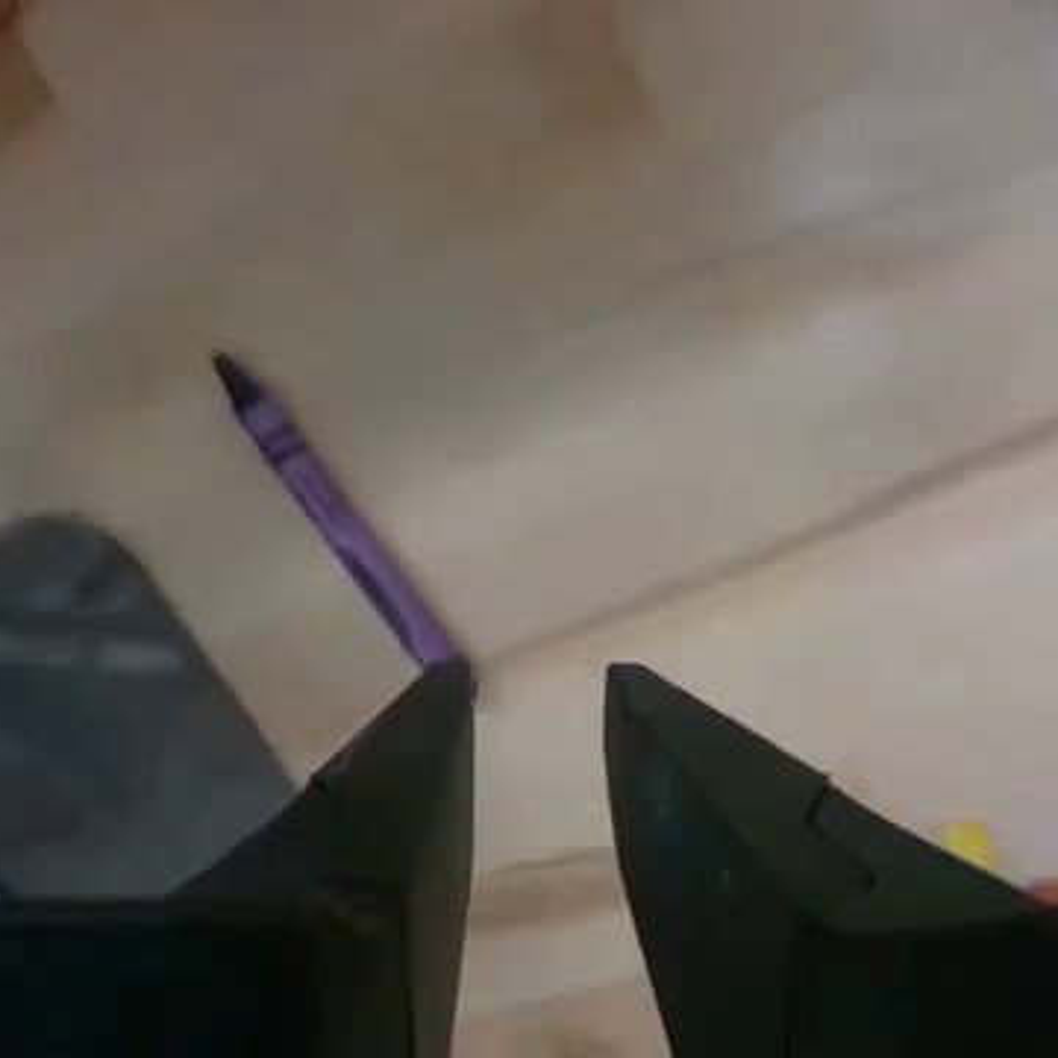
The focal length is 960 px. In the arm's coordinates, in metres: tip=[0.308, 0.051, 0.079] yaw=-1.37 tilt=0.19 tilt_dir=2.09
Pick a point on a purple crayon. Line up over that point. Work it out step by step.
Purple crayon: at (339, 527)
Going straight down, the gripper lands at: (585, 460)
Gap right in the image ≈ -0.052 m
Gap up in the image ≈ -0.018 m
Image right, in the arm's axes = (cos(yaw), sin(yaw)) = (cos(-1.37), sin(-1.37)) = (0.199, -0.980)
Image up, in the arm's axes = (-sin(yaw), cos(yaw)) = (0.980, 0.199)
Move = gap right * image right + gap up * image up = -0.052 * (0.199, -0.980) + (-0.018) * (0.980, 0.199) = (-0.028, 0.047) m
New position = tip + move = (0.308, 0.051) + (-0.028, 0.047) = (0.280, 0.098) m
Length of the move = sqrt((-0.028)^2 + 0.047^2) = 0.055 m
Lined up already (within 0.02 m)? 0.055 >= 0.02, so no
